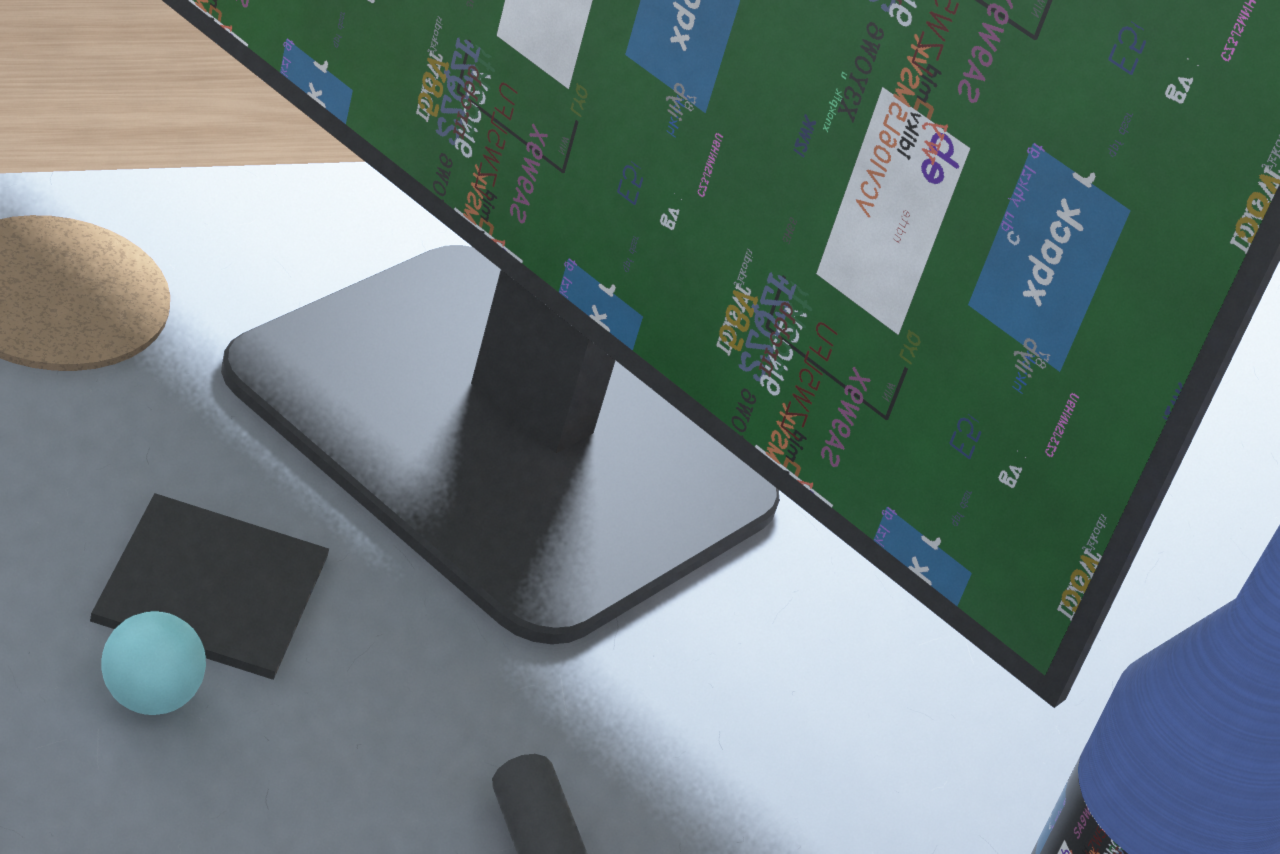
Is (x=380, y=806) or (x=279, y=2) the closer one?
(x=380, y=806)

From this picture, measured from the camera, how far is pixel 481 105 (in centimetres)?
118.2

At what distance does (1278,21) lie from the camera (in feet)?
2.98

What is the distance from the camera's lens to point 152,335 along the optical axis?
4.105 feet

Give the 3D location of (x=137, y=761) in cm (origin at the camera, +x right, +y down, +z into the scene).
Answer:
(-19.2, 12.8, 107.0)

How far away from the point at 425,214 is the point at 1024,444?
0.42 m

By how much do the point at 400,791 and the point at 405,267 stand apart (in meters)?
0.32

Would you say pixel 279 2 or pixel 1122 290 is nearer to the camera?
pixel 1122 290

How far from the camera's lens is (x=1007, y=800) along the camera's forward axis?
1166mm

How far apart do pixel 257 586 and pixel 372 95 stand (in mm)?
228

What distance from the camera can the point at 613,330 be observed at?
3.863 ft

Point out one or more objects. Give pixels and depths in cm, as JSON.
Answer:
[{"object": "ball", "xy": [153, 663], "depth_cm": 106.3}]

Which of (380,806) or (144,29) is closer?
(380,806)

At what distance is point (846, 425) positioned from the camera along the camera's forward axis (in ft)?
3.63

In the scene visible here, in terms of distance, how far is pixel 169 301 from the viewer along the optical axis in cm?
127.2

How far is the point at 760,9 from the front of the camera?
105.7 cm

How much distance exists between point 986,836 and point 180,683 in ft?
1.10

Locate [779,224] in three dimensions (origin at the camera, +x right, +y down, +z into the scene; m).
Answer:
(0.054, -0.079, 1.091)
